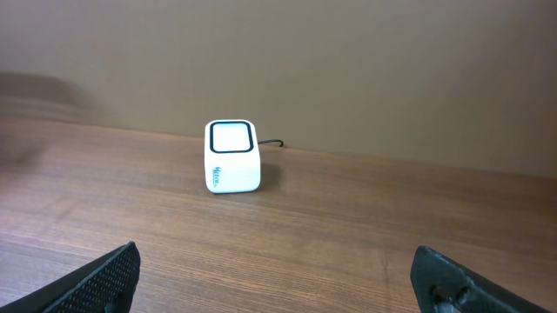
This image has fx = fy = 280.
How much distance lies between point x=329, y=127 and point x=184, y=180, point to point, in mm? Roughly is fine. 314
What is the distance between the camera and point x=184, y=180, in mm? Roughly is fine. 499
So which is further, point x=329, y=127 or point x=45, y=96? point x=45, y=96
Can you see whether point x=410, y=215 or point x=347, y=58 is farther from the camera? point x=347, y=58
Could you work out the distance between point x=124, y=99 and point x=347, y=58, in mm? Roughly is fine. 528
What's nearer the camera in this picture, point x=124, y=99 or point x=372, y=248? point x=372, y=248
